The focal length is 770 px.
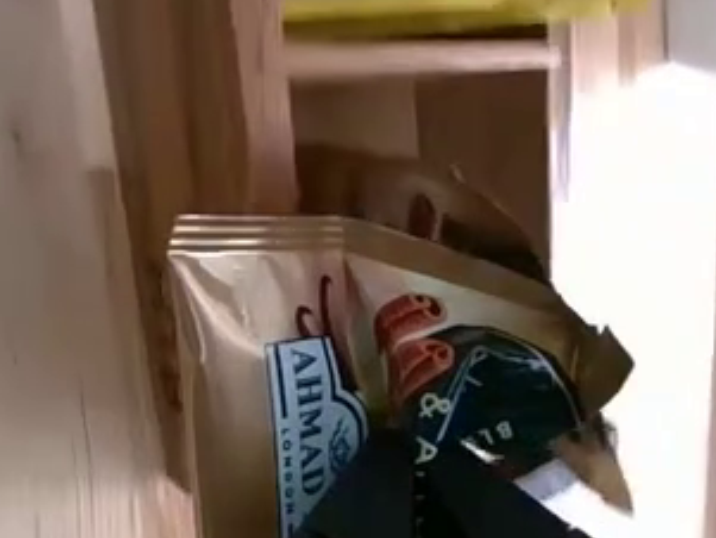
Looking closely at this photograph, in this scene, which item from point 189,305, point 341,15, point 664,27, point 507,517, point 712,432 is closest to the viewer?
point 507,517

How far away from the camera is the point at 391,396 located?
107 millimetres

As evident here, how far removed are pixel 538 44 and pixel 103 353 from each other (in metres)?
0.101

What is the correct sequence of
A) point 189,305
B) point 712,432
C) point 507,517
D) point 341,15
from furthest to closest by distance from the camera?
point 712,432 > point 341,15 > point 189,305 > point 507,517

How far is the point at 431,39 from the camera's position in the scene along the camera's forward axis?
0.143m

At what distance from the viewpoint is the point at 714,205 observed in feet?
1.001

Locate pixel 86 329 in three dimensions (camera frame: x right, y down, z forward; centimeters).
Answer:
(-5.2, 1.2, 14.7)

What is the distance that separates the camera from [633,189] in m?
0.267

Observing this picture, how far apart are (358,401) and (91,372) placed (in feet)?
0.220

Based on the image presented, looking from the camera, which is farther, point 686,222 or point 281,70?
point 686,222

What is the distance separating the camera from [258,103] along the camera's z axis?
12.0 cm

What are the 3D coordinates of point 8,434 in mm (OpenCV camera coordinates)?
(-65, 31, 139)

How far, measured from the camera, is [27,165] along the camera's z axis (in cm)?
13.8

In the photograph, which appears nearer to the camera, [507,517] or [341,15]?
[507,517]

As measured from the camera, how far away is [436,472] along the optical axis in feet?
0.287

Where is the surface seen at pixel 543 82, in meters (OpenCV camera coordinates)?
(0.034, -0.034, 0.145)

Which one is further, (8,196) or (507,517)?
(8,196)

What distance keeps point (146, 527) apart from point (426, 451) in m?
0.089

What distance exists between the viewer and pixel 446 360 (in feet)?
0.351

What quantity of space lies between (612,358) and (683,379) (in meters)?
0.215

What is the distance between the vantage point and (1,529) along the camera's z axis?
14.0 centimetres

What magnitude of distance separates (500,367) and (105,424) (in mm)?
84
